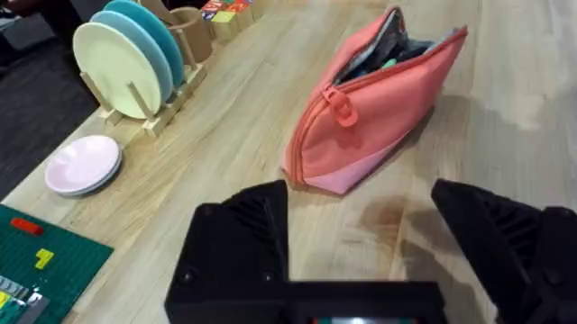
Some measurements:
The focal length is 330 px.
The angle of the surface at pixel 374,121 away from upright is 18°.
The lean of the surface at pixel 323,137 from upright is 11°.
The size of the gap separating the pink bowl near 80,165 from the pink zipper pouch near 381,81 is 19.0 centimeters.
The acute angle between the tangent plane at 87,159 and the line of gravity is 84°.
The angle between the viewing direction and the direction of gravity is 39°.
